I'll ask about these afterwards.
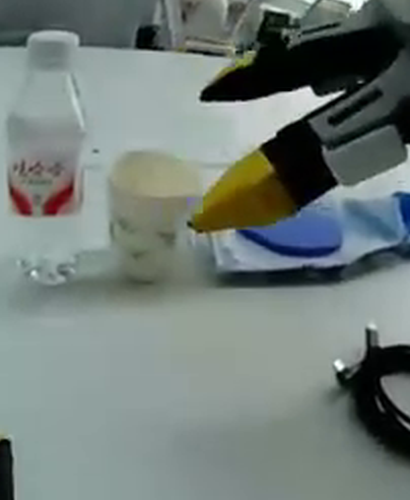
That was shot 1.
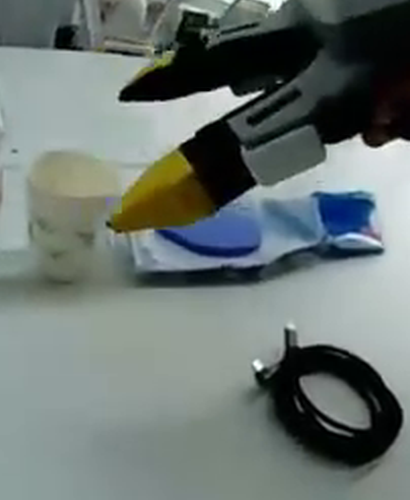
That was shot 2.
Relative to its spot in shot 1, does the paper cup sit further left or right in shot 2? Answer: left
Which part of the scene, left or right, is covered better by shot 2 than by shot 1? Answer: right
